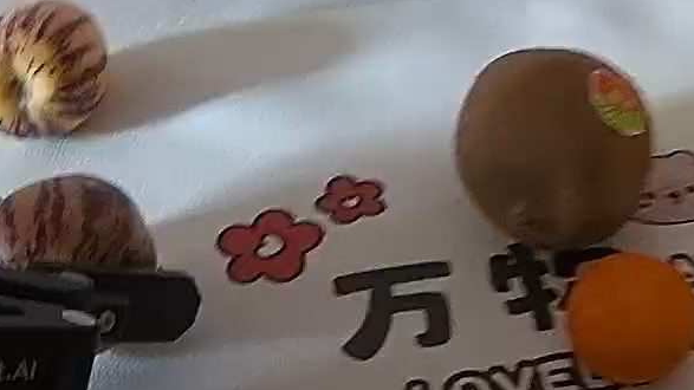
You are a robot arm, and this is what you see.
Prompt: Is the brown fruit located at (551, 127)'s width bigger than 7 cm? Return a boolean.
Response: False

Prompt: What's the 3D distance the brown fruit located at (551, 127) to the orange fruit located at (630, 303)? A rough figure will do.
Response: About 5 cm.

